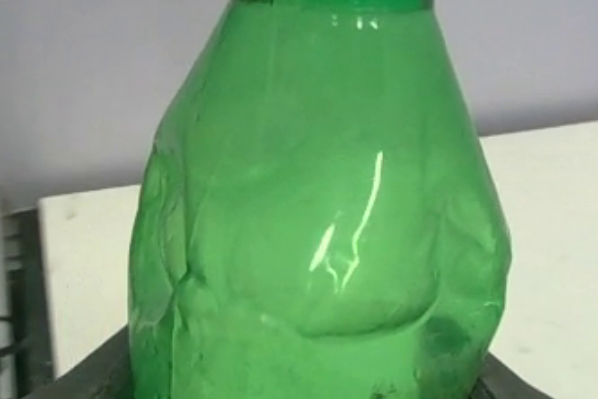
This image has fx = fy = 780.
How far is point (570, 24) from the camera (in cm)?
85.6
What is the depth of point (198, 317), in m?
0.101
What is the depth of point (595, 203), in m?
0.862
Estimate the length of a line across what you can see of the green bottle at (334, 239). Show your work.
Physical span ≈ 5.1 cm
Edge pixels: (133, 239), (507, 239)
Span in the image = 507 - 133 = 374 px
